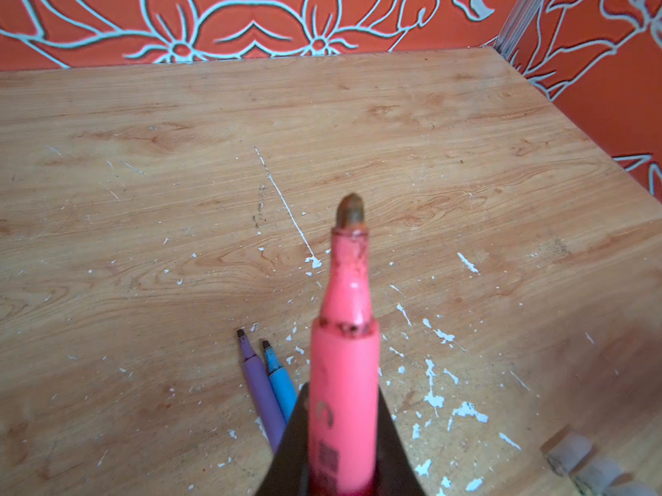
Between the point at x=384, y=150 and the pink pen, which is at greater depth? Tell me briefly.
The point at x=384, y=150, it's more distant.
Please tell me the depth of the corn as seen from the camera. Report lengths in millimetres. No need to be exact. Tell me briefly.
No corn in view, so I can't say.
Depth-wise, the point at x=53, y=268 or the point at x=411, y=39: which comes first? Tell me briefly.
I'd say the point at x=53, y=268.
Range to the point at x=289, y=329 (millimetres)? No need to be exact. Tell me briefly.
Depth: 256 millimetres.
